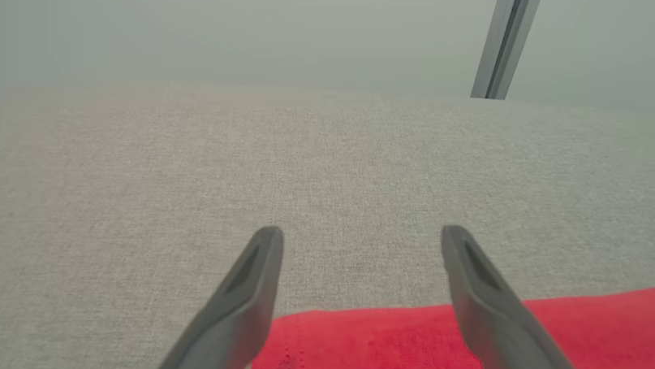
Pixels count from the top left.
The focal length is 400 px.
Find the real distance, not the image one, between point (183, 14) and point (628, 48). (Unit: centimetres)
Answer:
Approximately 71.6 cm.
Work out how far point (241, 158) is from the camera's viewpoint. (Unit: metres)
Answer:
Approximately 0.268 m.
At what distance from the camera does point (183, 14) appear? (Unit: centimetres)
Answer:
Approximately 61.1 cm.
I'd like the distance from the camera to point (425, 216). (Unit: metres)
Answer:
Approximately 0.221 m.
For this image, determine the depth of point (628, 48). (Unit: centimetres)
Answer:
Approximately 62.7 cm.
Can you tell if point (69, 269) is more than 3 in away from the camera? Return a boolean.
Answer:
True
